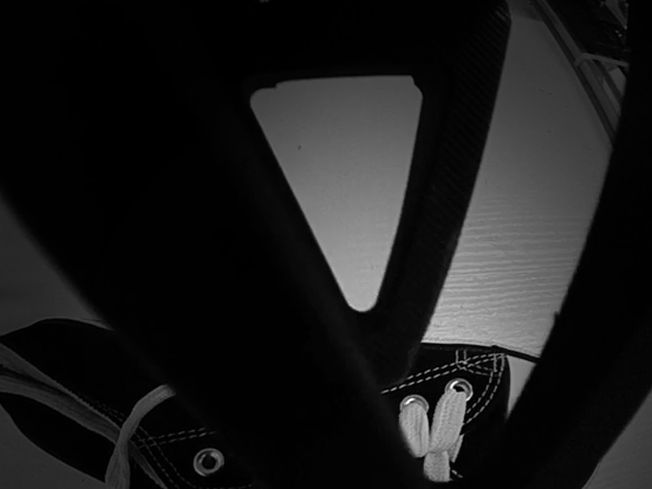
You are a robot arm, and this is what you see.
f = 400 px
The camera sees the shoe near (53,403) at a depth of 110mm.
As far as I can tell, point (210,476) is 99mm from the camera.
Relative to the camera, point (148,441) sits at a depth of 108mm.
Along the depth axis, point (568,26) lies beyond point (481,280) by 90mm.
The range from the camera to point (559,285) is 187mm.
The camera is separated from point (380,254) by 192mm.
